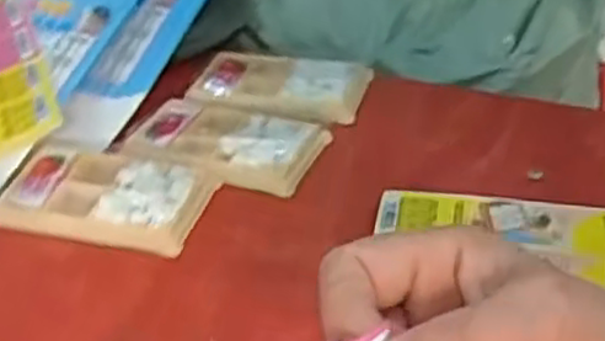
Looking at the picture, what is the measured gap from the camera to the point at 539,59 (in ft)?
2.47

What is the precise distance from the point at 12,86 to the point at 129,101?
8.2cm

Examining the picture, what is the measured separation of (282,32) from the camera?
2.519ft

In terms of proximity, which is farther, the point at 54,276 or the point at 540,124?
the point at 540,124

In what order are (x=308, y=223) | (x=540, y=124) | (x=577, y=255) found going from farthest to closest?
(x=540, y=124)
(x=308, y=223)
(x=577, y=255)

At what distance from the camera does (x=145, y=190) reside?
0.54 metres

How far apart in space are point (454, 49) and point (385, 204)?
10.13 inches

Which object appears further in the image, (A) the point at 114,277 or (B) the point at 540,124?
(B) the point at 540,124

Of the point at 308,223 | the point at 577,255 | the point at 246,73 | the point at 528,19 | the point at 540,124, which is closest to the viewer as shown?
the point at 577,255

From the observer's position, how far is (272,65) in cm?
67.8

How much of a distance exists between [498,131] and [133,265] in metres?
0.28

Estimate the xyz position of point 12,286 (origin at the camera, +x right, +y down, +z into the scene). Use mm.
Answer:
(-170, 68, 493)

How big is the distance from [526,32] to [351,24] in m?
0.16

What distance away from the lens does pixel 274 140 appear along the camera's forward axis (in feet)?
1.89

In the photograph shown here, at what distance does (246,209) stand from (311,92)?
12.8cm

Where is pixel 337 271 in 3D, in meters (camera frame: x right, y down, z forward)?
(0.011, 0.031, 0.258)

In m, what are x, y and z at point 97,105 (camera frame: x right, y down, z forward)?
(-0.152, -0.048, 0.628)

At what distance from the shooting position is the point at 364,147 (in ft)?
2.01

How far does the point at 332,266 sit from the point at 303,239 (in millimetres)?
261

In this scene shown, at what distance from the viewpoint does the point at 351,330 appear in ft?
0.80

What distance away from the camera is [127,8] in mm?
655

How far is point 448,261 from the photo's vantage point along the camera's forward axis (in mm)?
266

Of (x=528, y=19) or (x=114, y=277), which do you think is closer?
(x=114, y=277)
